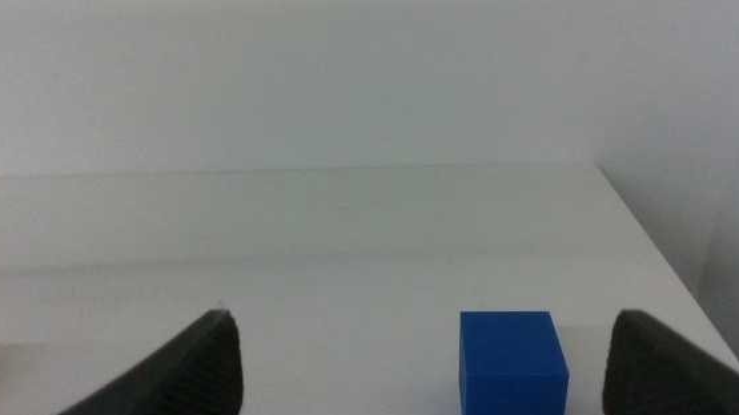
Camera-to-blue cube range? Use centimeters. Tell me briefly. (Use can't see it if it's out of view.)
The blue cube is at a depth of 29.6 cm.

